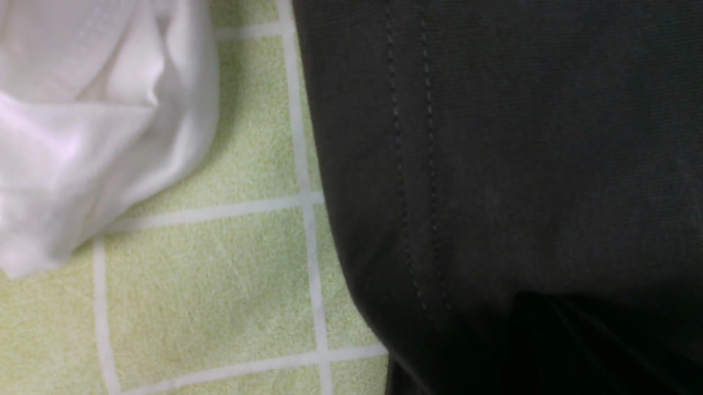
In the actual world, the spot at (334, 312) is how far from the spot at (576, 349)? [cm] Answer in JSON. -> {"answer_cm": 5.0}
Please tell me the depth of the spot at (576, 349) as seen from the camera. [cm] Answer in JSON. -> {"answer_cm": 9.2}
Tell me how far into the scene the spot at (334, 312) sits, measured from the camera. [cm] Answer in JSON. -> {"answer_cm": 11.4}
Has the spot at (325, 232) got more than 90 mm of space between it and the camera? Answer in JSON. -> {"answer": true}
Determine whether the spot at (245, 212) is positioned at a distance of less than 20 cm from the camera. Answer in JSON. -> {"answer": true}
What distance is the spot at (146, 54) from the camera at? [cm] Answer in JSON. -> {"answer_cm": 8.7}
